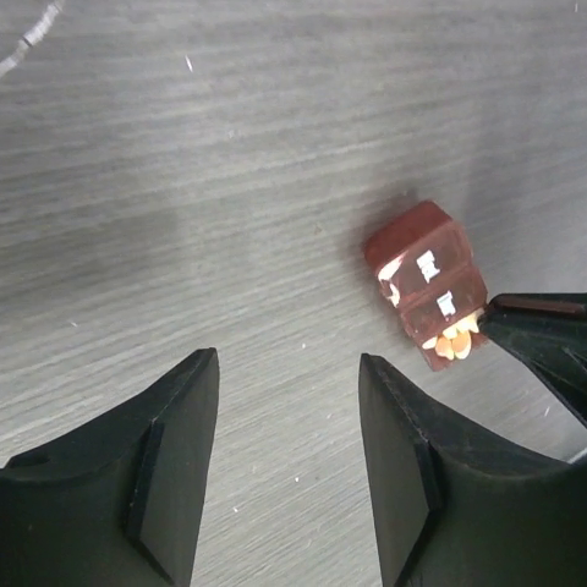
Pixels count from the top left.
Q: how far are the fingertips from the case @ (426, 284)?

9.3 centimetres

